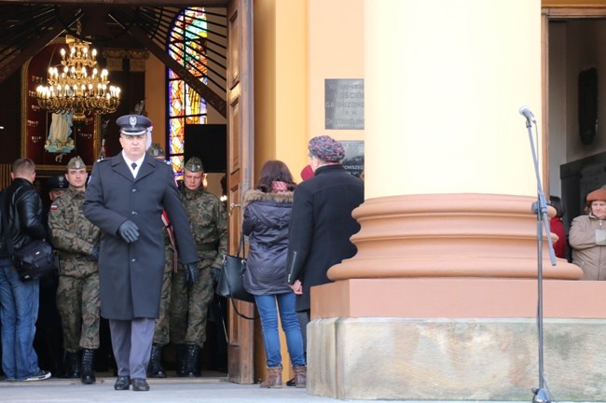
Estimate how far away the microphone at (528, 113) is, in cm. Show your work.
Edge pixels: (519, 107), (536, 123)
Physical size across the line of sight ≈ 10.7 cm
Size in pixels = sqrt((536 - 519)^2 + (123 - 107)^2) = 23 px
Focal length ≈ 1460 px
Distance from the camera = focal length * physical size / size in pixels = 1460 * 10.7 / 23 = 679.2 cm
